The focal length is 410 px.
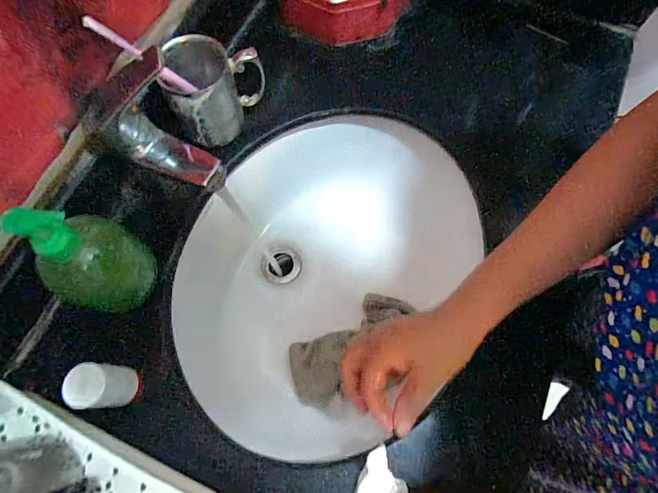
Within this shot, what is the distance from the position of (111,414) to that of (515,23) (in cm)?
69.3

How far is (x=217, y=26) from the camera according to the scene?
1.699ft

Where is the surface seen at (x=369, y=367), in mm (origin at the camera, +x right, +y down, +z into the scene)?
(35, 105, 355)

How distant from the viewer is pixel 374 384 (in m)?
0.349

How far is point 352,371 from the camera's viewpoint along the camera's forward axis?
383 millimetres

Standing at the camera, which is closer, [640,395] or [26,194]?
[640,395]

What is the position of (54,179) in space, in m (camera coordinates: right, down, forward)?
(-0.262, -0.064, 0.389)

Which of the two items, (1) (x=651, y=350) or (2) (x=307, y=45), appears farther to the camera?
(2) (x=307, y=45)

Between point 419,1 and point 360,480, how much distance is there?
58.5 cm

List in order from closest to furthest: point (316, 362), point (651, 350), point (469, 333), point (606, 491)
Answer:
point (651, 350) → point (469, 333) → point (606, 491) → point (316, 362)

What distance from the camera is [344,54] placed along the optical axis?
0.581 m

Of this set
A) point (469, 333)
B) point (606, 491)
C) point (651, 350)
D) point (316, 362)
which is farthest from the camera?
point (316, 362)

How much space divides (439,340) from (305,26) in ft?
1.425

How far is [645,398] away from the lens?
0.262 metres

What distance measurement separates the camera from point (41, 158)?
0.373 meters

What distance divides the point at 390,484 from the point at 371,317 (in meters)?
0.232

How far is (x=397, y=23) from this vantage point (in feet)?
1.818

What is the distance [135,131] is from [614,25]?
63.3cm

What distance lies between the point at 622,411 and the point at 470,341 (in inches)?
4.36

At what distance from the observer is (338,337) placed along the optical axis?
0.559 meters

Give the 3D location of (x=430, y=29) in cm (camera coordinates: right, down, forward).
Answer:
(14.3, -30.5, 57.3)

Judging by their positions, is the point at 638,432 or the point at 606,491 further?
the point at 606,491

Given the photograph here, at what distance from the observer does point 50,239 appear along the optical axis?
1.093ft
